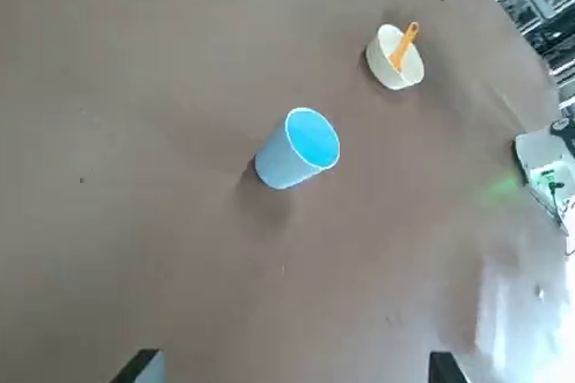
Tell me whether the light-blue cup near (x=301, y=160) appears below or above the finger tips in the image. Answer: Above.
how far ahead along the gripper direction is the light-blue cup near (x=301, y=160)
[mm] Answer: Around 336 mm.
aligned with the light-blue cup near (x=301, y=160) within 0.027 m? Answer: No.
